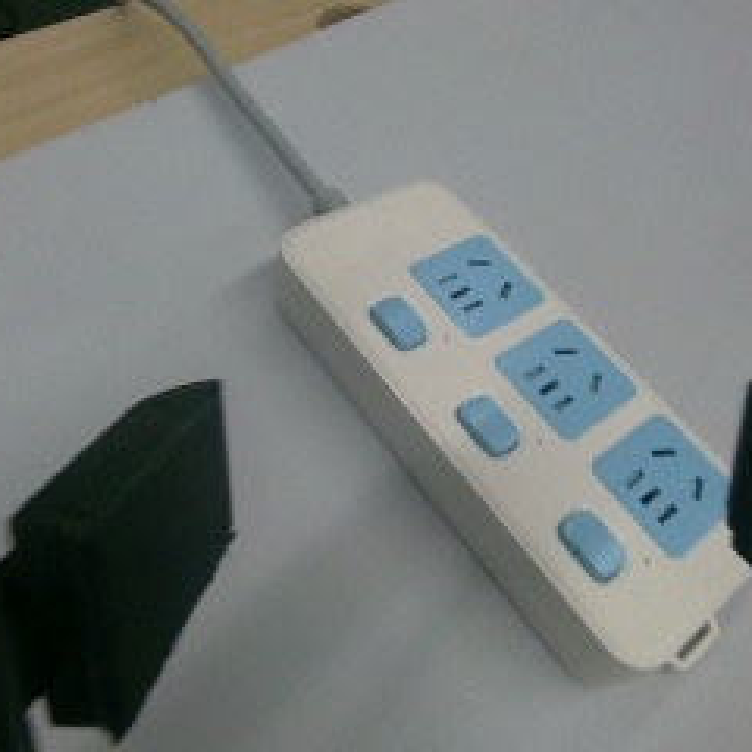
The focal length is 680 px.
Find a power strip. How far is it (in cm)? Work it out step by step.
Position in the image: (509, 408)
Edge pixels: (356, 205), (710, 648)
Span in the image = √((710 - 356)² + (648 - 205)²) = 567 px
True span ≈ 17.5 cm
Depth = focal length · true span / span in the image = 680 · 17.5 / 567 = 21.0 cm
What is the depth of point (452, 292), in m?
0.217
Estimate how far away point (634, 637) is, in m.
0.166
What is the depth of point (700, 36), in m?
0.408
